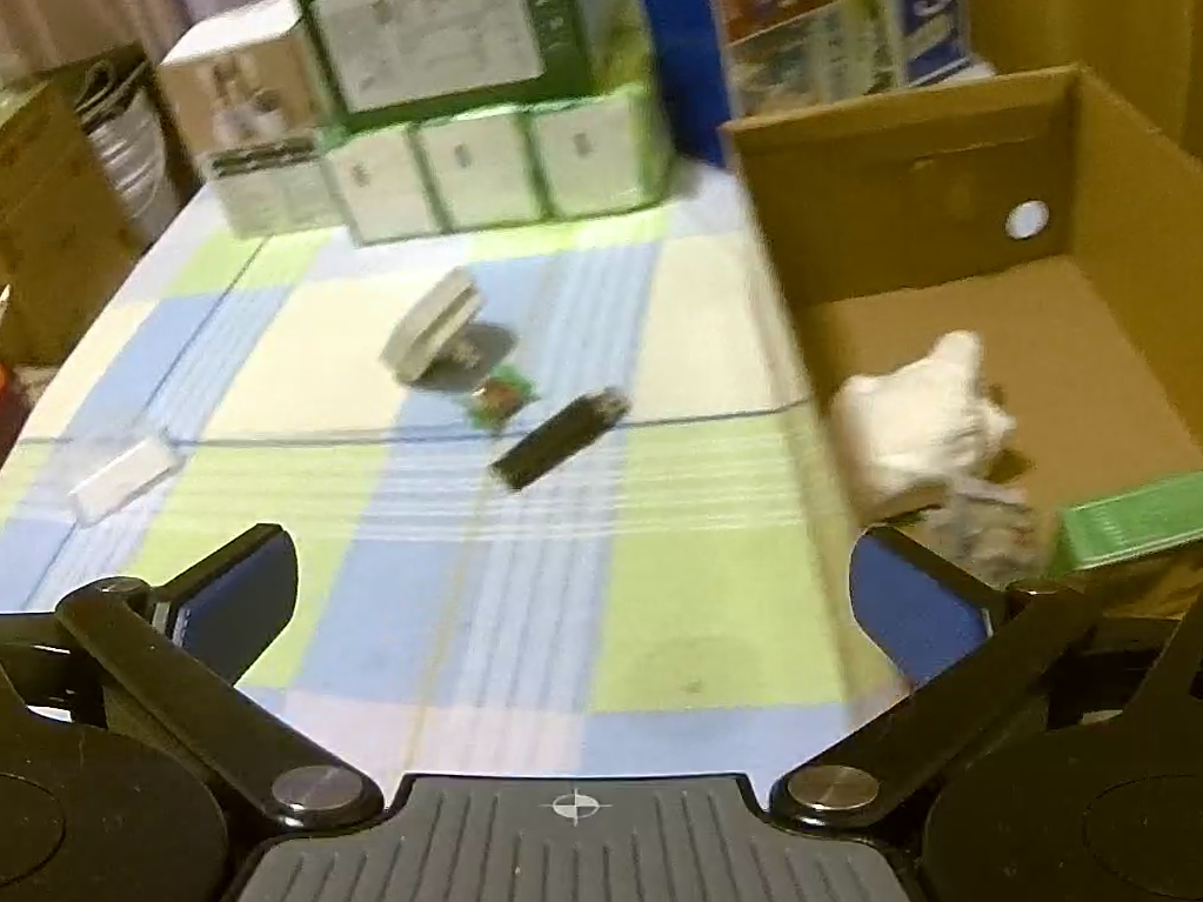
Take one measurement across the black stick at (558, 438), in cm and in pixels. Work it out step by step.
Physical size ≈ 8.5 cm
Edges: (498, 482), (622, 393)
Size in pixels = √((622 − 498)² + (482 − 393)²) = 153 px
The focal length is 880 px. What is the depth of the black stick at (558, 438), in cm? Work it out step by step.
Depth = focal length × physical size ÷ size in pixels = 880 × 8.5 ÷ 153 = 48.9 cm
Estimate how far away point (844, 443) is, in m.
0.396
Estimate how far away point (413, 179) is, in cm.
65.7
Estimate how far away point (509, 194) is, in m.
0.655
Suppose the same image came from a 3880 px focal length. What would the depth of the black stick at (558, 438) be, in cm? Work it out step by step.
Depth = focal length × physical size ÷ size in pixels = 3880 × 8.5 ÷ 153 = 215.6 cm
